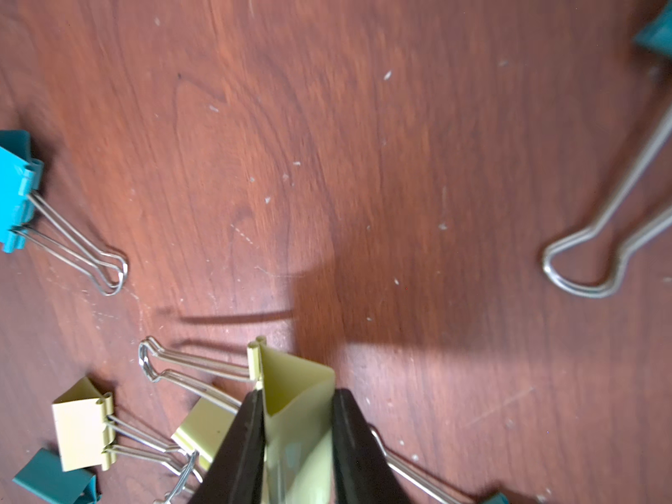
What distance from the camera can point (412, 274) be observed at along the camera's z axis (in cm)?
10.4

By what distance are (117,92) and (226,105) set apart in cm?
4.9

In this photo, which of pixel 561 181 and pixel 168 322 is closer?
pixel 561 181

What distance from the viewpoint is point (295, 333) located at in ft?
0.388

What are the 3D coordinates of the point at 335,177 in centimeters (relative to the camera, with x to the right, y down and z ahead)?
(-0.1, -2.4, 9.8)

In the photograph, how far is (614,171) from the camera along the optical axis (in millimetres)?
87

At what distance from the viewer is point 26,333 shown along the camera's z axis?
155mm

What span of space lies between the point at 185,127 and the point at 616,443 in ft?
0.605

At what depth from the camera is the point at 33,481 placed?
168 mm

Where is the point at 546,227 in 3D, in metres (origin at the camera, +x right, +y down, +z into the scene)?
(0.062, -0.007, 0.093)

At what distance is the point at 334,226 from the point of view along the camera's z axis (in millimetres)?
103

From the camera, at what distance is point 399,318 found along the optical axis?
10.9 centimetres

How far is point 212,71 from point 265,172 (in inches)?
1.48

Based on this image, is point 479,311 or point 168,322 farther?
point 168,322

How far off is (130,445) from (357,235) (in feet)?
0.623

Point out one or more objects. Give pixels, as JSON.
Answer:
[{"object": "pale yellow clip", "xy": [294, 415]}]

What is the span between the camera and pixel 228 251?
113mm

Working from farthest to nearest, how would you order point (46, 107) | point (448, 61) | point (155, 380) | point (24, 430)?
point (24, 430) → point (155, 380) → point (46, 107) → point (448, 61)
